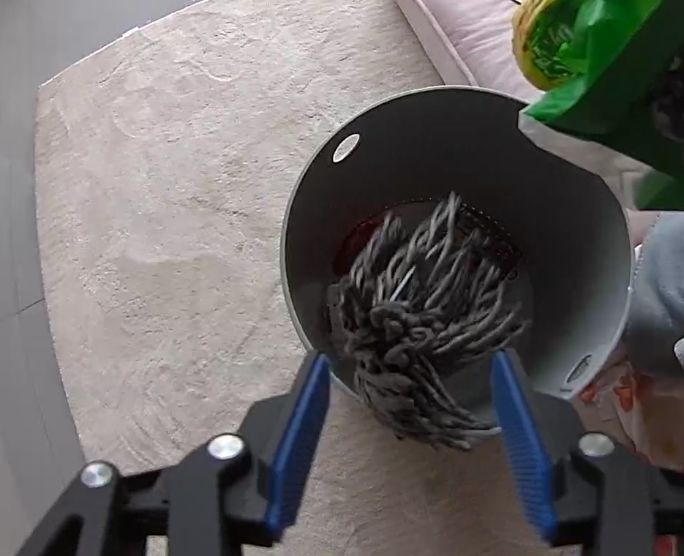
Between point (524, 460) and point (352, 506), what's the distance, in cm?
47.1 centimeters
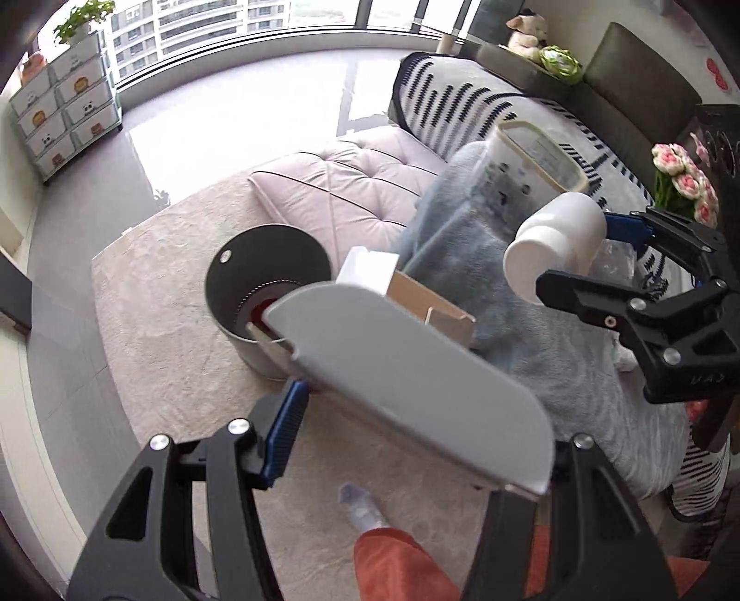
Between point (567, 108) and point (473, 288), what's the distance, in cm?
142.0 centimeters
